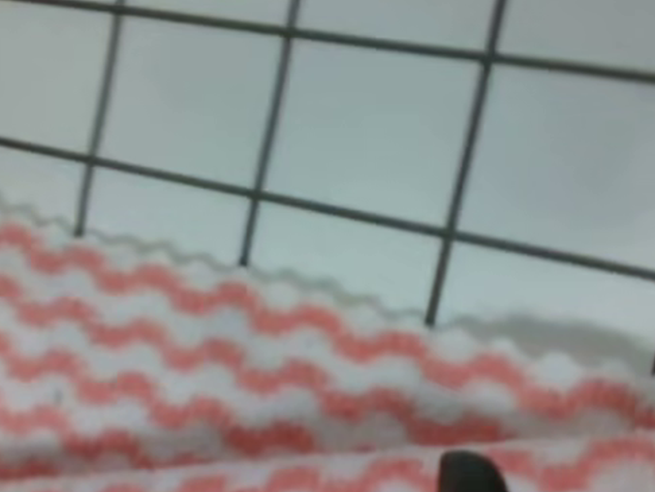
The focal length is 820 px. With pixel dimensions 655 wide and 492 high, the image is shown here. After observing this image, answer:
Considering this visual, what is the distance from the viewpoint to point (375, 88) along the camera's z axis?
0.646ft

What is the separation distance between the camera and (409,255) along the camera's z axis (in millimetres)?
191

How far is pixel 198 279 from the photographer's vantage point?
0.203 meters

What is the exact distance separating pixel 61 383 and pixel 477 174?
117 mm

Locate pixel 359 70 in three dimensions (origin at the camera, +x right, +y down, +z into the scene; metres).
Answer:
(0.007, -0.041, 0.198)

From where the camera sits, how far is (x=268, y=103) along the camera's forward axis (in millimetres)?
203

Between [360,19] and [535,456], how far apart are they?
0.107 metres

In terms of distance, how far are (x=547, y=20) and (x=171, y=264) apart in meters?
0.104

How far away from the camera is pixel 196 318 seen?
0.202 metres

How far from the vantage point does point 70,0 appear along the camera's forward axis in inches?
8.56

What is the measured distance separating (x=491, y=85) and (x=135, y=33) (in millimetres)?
91

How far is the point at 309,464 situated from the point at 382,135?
3.10 inches

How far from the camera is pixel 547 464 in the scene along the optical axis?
0.575 feet

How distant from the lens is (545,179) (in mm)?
186

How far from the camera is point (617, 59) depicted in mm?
185

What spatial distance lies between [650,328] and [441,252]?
4.6 cm

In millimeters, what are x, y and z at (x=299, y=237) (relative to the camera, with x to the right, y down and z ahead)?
(-7, -2, 198)

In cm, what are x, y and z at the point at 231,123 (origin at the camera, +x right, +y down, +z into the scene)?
(-2.4, -3.0, 20.5)
